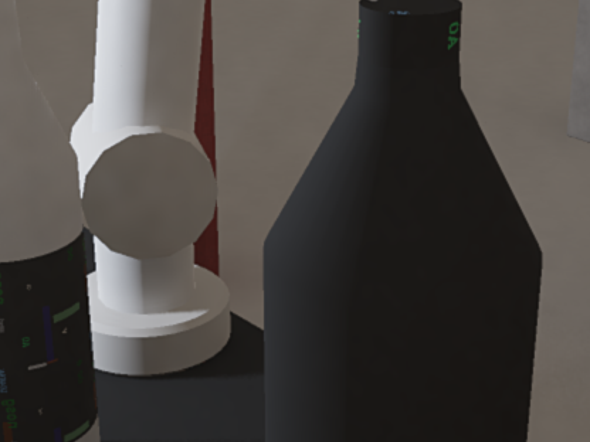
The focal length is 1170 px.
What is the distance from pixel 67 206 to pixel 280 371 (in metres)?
0.234

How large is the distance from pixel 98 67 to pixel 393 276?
416 millimetres

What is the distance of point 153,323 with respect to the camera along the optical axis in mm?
740

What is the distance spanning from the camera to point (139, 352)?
28.99 inches

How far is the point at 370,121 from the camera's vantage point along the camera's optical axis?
34.0 centimetres

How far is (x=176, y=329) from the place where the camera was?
738 mm

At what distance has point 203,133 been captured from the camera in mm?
2456

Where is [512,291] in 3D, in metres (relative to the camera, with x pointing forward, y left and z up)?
(0.343, -0.063, -0.020)

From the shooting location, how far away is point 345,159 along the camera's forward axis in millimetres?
343

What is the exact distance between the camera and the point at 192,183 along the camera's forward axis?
71.0 centimetres

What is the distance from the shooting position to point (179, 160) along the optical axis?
0.702 meters

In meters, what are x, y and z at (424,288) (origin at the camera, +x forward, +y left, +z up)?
(0.332, -0.037, -0.019)
